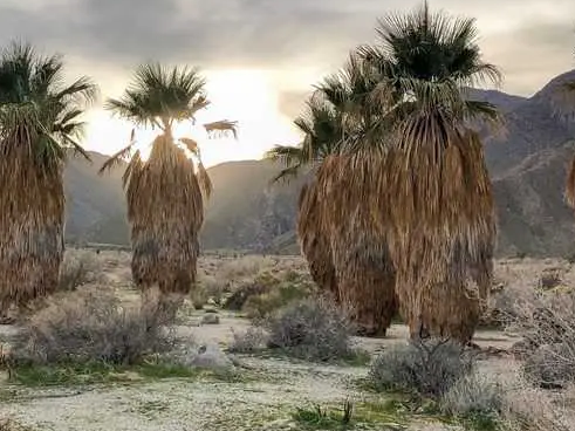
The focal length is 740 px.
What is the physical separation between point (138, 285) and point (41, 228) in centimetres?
402

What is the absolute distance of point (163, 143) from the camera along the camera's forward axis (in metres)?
22.7

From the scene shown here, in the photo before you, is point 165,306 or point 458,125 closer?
point 458,125

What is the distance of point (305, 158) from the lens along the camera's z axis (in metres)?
23.9

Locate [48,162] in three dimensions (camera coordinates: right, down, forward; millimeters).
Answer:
(-6658, -1492, 20118)

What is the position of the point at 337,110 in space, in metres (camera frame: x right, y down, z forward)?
(1.43, -3.06, 22.24)

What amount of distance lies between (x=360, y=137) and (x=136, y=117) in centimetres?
734

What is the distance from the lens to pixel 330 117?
2275 centimetres

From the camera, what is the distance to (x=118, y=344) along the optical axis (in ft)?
41.6

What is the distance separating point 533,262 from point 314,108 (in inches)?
1141

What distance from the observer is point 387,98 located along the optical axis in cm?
1566

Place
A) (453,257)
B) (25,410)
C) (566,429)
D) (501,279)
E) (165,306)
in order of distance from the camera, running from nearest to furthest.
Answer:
(566,429)
(25,410)
(453,257)
(165,306)
(501,279)

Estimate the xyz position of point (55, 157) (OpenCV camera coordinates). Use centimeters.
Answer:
(-641, -161, 1996)

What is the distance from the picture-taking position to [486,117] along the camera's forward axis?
16.4 m

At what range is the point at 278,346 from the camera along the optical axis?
16.1 metres

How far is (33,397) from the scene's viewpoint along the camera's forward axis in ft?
33.0

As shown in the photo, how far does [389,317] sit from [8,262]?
1046cm

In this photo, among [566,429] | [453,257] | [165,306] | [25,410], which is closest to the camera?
[566,429]

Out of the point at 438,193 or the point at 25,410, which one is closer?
the point at 25,410

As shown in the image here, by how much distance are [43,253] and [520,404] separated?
17753mm

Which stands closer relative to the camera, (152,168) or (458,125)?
(458,125)

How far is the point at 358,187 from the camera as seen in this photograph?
66.1 ft

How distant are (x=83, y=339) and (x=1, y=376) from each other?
5.70ft
